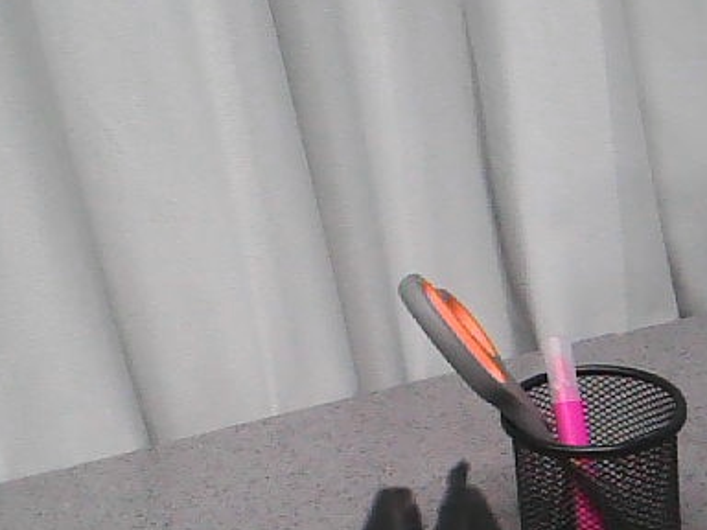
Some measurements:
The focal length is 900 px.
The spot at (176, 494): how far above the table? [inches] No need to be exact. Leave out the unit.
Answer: 0
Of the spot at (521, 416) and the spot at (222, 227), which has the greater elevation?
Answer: spot at (222, 227)
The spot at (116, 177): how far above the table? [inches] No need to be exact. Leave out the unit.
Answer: 8
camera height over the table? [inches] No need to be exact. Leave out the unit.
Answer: 12
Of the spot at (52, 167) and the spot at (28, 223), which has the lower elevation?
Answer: spot at (28, 223)
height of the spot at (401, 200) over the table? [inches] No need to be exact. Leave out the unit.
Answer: 6
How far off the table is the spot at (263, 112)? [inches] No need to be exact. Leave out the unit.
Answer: 9
